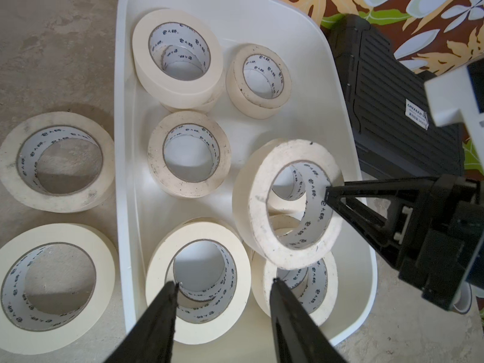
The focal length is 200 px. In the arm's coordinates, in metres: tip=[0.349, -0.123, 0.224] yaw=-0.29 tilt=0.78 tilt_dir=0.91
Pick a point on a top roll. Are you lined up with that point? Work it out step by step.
Top roll: at (172, 40)
Spot straight below the gripper: (178, 253)
Error right in the picture ~ -0.029 m
Error up in the picture ~ 0.278 m
Picture right, in the arm's axes = (cos(yaw), sin(yaw)) = (cos(-0.29), sin(-0.29)) = (0.958, -0.286)
Picture up, in the arm's axes = (-sin(yaw), cos(yaw)) = (0.286, 0.958)
Move = error right * picture right + error up * picture up = -0.029 * (0.958, -0.286) + 0.278 * (0.286, 0.958) = (0.052, 0.275) m
Target = tip + move = (0.349, -0.123) + (0.052, 0.275) = (0.401, 0.152) m
Length of the move = sqrt(0.052**2 + 0.275**2) = 0.280 m
Lined up (within 0.02 m)? 0.280 >= 0.02, so no
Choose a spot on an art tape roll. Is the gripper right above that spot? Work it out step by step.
Art tape roll: at (25, 330)
Spot straight below the gripper: (178, 253)
Error right in the picture ~ -0.146 m
Error up in the picture ~ -0.060 m
Picture right, in the arm's axes = (cos(yaw), sin(yaw)) = (cos(-0.29), sin(-0.29)) = (0.958, -0.286)
Picture up, in the arm's axes = (-sin(yaw), cos(yaw)) = (0.286, 0.958)
Move = error right * picture right + error up * picture up = -0.146 * (0.958, -0.286) + (-0.060) * (0.286, 0.958) = (-0.157, -0.016) m
Target = tip + move = (0.349, -0.123) + (-0.157, -0.016) = (0.192, -0.139) m
Length of the move = sqrt((-0.157)**2 + (-0.016)**2) = 0.158 m
Lined up (within 0.02 m)? 0.158 >= 0.02, so no
